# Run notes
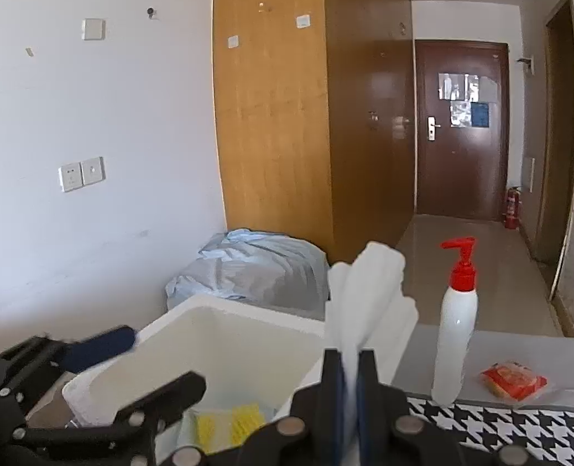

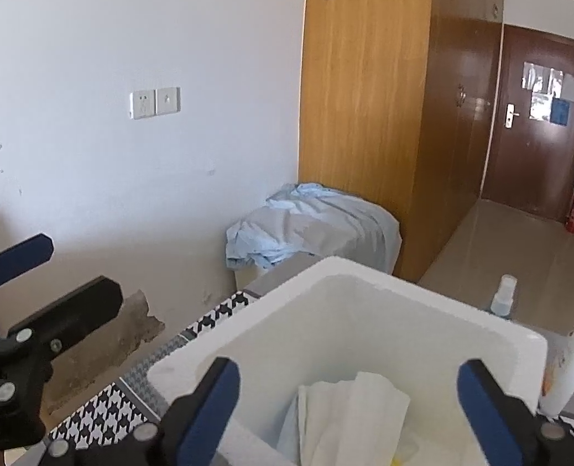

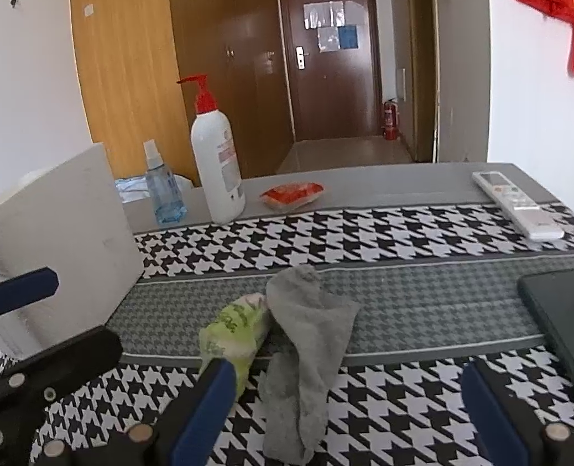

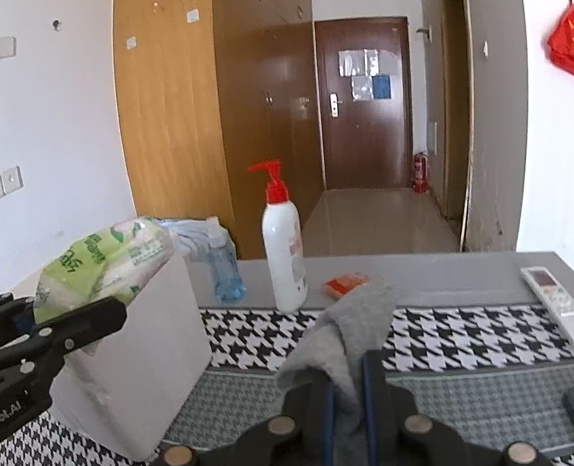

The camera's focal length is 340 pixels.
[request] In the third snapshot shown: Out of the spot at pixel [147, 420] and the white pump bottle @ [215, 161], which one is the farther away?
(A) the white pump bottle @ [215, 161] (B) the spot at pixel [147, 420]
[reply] A
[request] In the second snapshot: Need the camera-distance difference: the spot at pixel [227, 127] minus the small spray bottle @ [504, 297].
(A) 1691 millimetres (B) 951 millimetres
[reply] B
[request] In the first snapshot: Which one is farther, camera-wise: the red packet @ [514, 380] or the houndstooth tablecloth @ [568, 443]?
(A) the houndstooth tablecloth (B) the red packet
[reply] B
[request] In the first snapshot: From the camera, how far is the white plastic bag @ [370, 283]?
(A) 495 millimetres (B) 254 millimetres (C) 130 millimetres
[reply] C
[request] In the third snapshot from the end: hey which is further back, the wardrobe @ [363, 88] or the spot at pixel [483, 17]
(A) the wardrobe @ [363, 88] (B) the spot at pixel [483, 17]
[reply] B
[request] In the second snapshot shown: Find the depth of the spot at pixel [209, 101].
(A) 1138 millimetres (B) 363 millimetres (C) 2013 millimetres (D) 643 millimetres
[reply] A
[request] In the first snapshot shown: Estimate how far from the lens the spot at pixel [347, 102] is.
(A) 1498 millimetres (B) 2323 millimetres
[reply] A
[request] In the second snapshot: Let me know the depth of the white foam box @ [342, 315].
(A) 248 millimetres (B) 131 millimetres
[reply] A
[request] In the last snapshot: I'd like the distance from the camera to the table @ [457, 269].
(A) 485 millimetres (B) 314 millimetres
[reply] A
